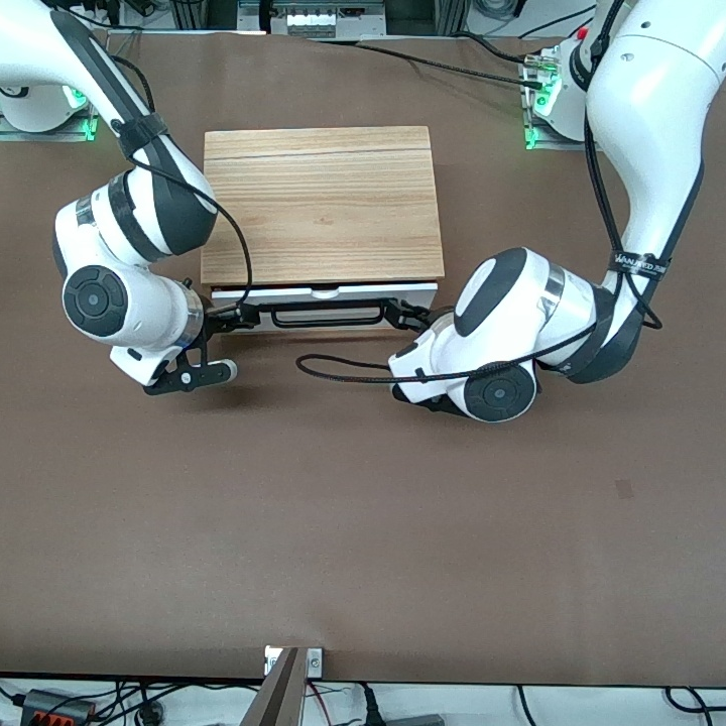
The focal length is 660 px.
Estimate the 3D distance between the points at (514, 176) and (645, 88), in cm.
65.5
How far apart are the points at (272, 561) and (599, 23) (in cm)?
99.8
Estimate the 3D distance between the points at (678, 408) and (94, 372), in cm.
98.2
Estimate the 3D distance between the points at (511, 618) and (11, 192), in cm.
114.1
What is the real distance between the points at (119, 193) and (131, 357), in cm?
21.0
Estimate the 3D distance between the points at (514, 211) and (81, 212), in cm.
82.3
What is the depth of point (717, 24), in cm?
57.6
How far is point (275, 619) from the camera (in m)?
0.99
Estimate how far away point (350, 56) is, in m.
1.31
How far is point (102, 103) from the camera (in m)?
0.65
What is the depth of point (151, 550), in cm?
102.2
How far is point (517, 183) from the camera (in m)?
1.24
